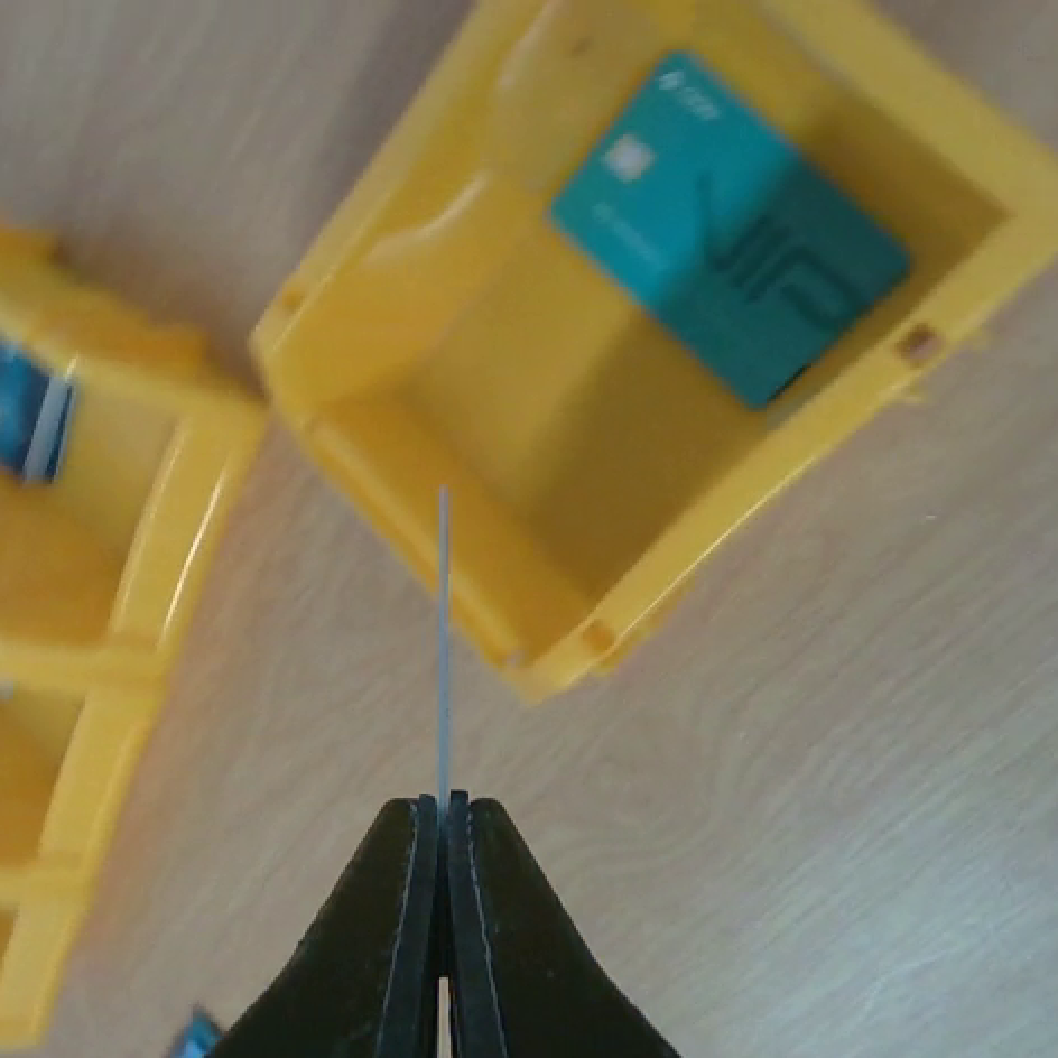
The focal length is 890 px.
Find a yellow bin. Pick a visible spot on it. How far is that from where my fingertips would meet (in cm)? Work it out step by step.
Where the fingertips would meet: pixel (443, 844), depth ≈ 9.5 cm
Yellow bin: pixel (440, 346), depth ≈ 28.8 cm
Ahead = object depth − fingertip depth = 28.8 − 9.5 = 19.3 cm
Right of the fingertips ≈ 0.0 cm
Down from the fingertips ≈ -9.4 cm
Distance = √(ahead² + right² + down²) = √(19.3² + 0.0² + (-9.4)²) = 21.5 cm
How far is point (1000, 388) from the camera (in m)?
0.22
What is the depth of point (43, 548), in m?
0.36
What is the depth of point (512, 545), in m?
0.28
